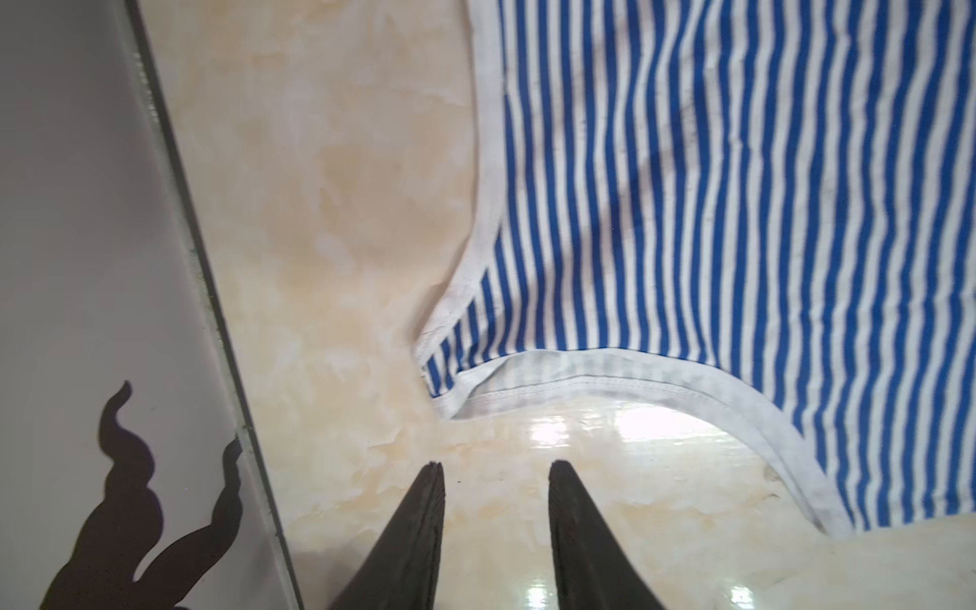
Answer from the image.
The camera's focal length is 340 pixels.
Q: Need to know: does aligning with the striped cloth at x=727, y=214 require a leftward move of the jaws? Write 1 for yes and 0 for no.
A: 0
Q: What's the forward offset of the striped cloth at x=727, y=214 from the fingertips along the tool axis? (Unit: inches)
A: Along the gripper's pointing direction, the striped cloth at x=727, y=214 lies ahead of the fingertips by 3.4 in.
